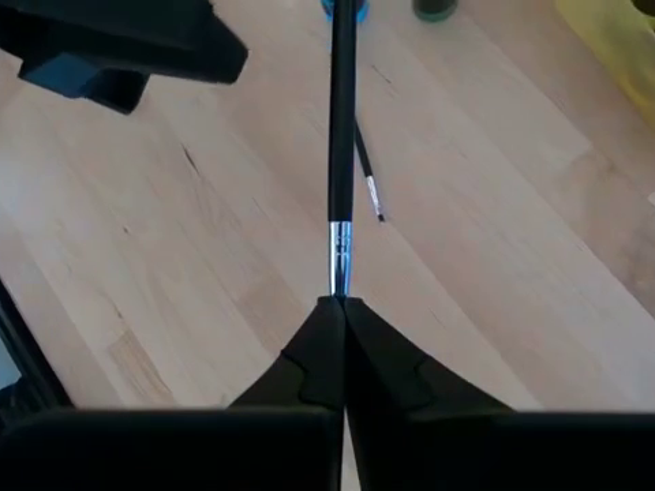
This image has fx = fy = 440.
<question>How far back from the lens is the brush @ (343, 123)? Measure in meters. Use a full sentence.</question>
<answer>Looking through the camera, the brush @ (343, 123) is about 0.108 m away.</answer>
<question>Would you say the surface at (78, 216) lies more than 0.28 m from where the camera is? Reply YES or NO.</question>
<answer>YES</answer>
<question>Is the surface at (190, 338) nearer the camera than the surface at (602, 197), or is it the reverse? Use a full sentence.</question>
<answer>The nearer to the camera, of the surface at (190, 338) and the surface at (602, 197), is the surface at (602, 197).</answer>
<question>Next, the distance between the brush @ (343, 123) and the surface at (272, 300). Measure in meters. Use a full sentence.</question>
<answer>In the real scene, the brush @ (343, 123) and the surface at (272, 300) are separated by 0.265 m, point to point.</answer>
